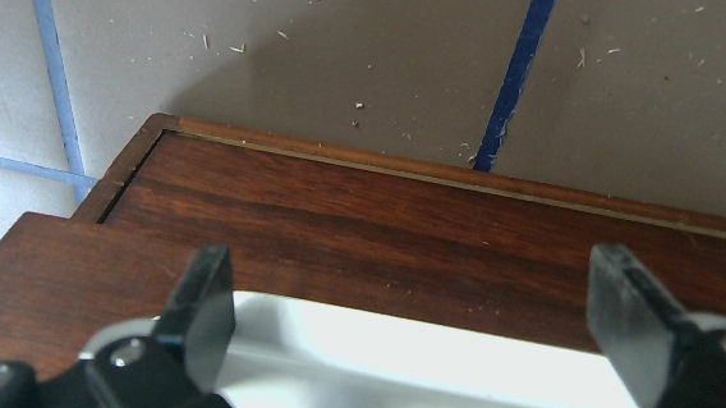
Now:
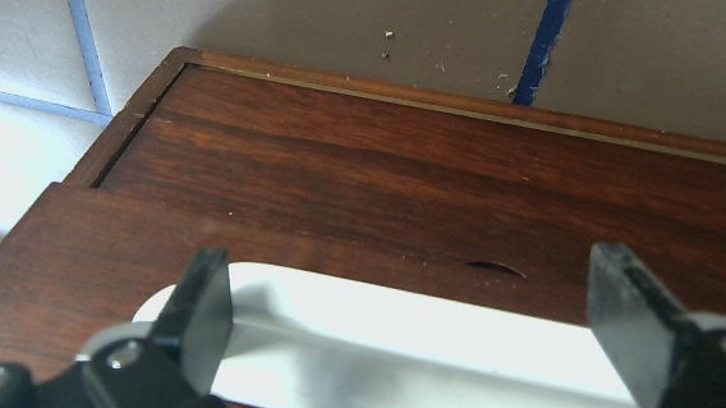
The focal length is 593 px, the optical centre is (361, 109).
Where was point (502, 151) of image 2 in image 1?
[464, 216]
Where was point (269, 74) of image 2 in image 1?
[244, 141]
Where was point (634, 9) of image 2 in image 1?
[581, 89]
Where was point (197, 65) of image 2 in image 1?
[175, 132]
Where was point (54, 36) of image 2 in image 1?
[31, 100]
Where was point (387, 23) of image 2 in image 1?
[358, 96]
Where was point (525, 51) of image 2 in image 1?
[484, 123]
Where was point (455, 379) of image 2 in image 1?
out of view
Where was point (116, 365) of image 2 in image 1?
on the gripper
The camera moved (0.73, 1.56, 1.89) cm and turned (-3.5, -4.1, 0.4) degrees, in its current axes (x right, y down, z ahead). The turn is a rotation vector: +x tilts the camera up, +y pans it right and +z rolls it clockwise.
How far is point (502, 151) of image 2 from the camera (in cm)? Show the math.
Match in image 1: (464, 216)
Lens distortion: small
Without the rotation = (464, 216) rotated by (3.5, 4.1, -0.4) degrees = (508, 179)
Parallax in y = 179 - 151 = 28 px
Pixels from centre = 179 - 109 = 70 px
Depth = (focal length * move down - pixels from centre * move ahead) / parallax = (593 * 1.56 - 70 * 1.89) / 28 = (925.08 - 132.3) / 28 = 792.78 / 28 = 28.3 cm
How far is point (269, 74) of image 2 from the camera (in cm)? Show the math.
Match in image 1: (244, 141)
Lens distortion: small
Without the rotation = (244, 141) rotated by (3.5, 4.1, -0.4) degrees = (288, 105)
Parallax in y = 105 - 74 = 31 px
Pixels from centre = 105 - 109 = -4 px
Depth = (focal length * move down - pixels from centre * move ahead) / parallax = (593 * 1.56 - (-4) * 1.89) / 31 = (925.08 - (-7.56)) / 31 = 932.64 / 31 = 30.1 cm
